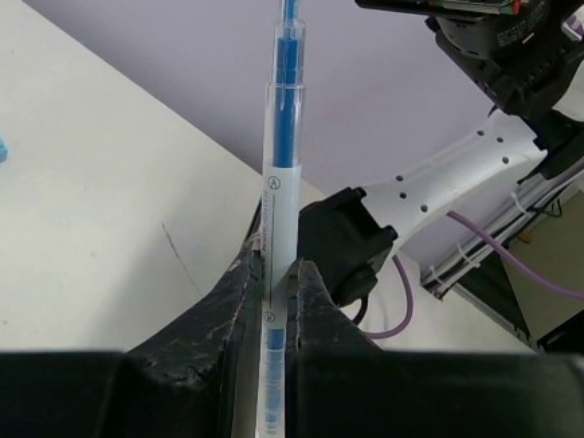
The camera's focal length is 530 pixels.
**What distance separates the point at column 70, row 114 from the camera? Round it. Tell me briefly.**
22 inches, roughly.

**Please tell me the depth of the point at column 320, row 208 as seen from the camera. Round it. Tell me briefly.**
About 18 inches from the camera.

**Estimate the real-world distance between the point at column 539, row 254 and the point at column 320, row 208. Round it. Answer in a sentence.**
I'd say 138 inches.

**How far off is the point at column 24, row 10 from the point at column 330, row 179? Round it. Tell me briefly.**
roughly 18 inches

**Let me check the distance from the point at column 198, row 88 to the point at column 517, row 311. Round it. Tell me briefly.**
roughly 125 inches

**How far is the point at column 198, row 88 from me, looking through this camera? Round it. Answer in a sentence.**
It's roughly 28 inches from the lens.

